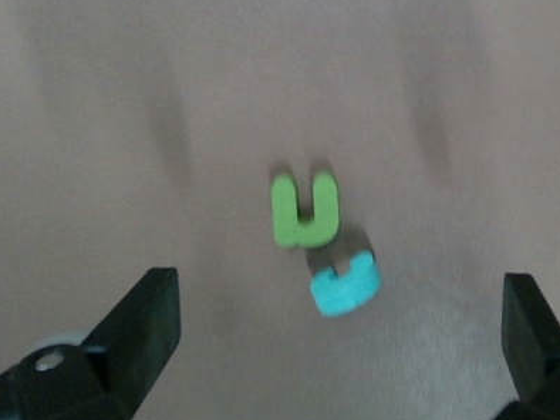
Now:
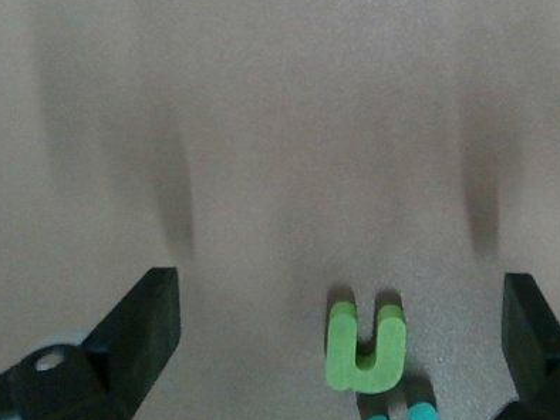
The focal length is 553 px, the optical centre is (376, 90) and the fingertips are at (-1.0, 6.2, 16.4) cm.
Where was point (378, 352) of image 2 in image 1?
[316, 210]
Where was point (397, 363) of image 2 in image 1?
[333, 218]
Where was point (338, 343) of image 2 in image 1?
[282, 206]
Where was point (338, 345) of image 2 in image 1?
[282, 208]
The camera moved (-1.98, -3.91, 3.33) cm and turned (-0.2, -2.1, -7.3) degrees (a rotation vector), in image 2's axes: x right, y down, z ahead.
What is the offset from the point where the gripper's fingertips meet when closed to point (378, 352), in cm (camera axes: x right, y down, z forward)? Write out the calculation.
Match in image 1: (316, 210)
Lens distortion: small
With the camera's turn undone = (316, 210) rotated by (0.2, 2.1, 7.3) degrees = (322, 200)
Shift in y = 200 - 352 = -152 px
Pixels from centre = 200 - 90 = 110 px
Depth = (focal length * move down - pixels from centre * move ahead) / shift = (553 * (-3.91) - 110 * 3.33) / (-152) = (-2162.23 - 366.3) / (-152) = -2528.53 / (-152) = 16.6 cm
Right of the camera = (x - centre x) * depth / focal length = (378 - 376) * 16.6 / 553 = 0.1 cm
Down from the camera = (y - centre y) * depth / focal length = (352 - 90) * 16.6 / 553 = 7.9 cm
From the fingertips = (right, down, depth) - fingertips = (0.1, 7.9, 16.6) - (-1.0, 6.2, 16.4) = (1.1, 1.7, 0.2) cm
Between the fingers? maybe
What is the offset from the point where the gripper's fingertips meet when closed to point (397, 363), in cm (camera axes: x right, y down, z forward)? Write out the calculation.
Match in image 1: (333, 218)
Lens distortion: small
With the camera's turn undone = (333, 218) rotated by (0.2, 2.1, 7.3) degrees = (338, 210)
Shift in y = 210 - 363 = -153 px
Pixels from centre = 210 - 90 = 120 px
Depth = (focal length * move down - pixels from centre * move ahead) / shift = (553 * (-3.91) - 120 * 3.33) / (-153) = (-2162.23 - 399.6) / (-153) = -2561.83 / (-153) = 16.7 cm
Right of the camera = (x - centre x) * depth / focal length = (397 - 376) * 16.7 / 553 = 0.6 cm
Down from the camera = (y - centre y) * depth / focal length = (363 - 90) * 16.7 / 553 = 8.2 cm
From the fingertips = (right, down, depth) - fingertips = (0.6, 8.2, 16.7) - (-1.0, 6.2, 16.4) = (1.6, 2.0, 0.3) cm
Between the fingers? no
